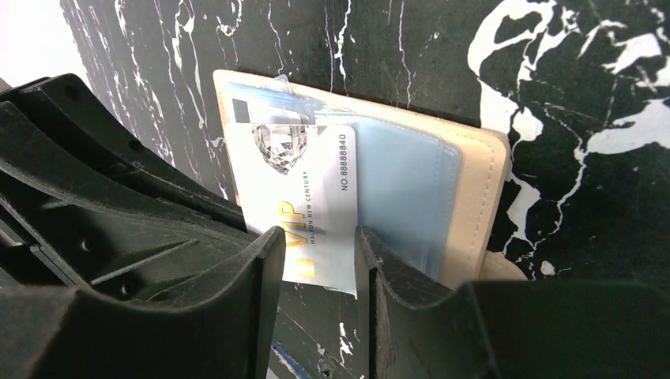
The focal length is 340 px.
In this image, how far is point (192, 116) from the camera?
10.00 inches

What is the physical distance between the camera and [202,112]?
0.239 meters

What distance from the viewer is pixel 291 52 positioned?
0.147 metres

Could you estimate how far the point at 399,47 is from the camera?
109 mm

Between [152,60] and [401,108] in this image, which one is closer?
[401,108]

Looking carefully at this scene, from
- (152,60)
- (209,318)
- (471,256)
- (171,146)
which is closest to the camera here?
(209,318)

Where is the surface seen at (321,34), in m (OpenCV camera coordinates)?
(-0.006, -0.061, 0.131)

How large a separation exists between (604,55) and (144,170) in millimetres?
167

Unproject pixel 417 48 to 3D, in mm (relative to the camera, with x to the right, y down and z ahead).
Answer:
(25, -44, 104)

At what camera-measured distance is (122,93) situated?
0.375 m

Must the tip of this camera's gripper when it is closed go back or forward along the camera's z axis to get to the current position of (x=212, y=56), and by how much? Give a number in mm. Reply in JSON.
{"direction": "forward", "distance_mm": 49}

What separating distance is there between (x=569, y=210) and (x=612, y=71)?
35 mm

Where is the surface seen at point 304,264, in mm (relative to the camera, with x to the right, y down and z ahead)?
(-15, 35, 167)

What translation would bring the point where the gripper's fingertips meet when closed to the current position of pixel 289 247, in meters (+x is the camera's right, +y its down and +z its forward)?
(-0.014, 0.009, 0.015)

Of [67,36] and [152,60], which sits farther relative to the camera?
[67,36]

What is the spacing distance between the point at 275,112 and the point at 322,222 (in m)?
0.053

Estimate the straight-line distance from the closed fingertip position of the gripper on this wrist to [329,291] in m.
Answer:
0.067

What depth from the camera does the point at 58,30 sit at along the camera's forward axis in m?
0.464

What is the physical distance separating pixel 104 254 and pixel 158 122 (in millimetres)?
206

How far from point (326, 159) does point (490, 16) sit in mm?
73

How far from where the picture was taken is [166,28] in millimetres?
230

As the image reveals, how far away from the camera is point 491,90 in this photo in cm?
9.3

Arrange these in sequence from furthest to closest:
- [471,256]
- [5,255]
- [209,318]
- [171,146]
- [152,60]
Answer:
[171,146]
[152,60]
[5,255]
[471,256]
[209,318]

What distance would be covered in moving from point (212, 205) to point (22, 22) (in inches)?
19.60

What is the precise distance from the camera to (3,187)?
12.3 centimetres

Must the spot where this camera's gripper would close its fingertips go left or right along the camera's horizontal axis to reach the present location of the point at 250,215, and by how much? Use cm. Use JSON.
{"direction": "left", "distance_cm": 3.1}

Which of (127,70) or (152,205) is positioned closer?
(152,205)
